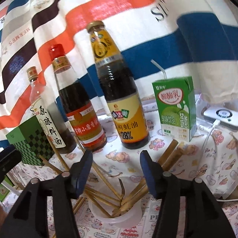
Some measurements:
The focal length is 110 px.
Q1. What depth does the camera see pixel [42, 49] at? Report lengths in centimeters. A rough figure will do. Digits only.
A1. 19

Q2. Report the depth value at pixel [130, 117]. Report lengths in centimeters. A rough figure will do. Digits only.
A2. 18

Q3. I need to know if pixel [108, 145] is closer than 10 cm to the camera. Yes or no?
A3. no

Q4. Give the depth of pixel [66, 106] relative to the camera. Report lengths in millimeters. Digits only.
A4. 214

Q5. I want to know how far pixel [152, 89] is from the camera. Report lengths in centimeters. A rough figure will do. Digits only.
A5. 21

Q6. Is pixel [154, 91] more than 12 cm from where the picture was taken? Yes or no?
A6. yes

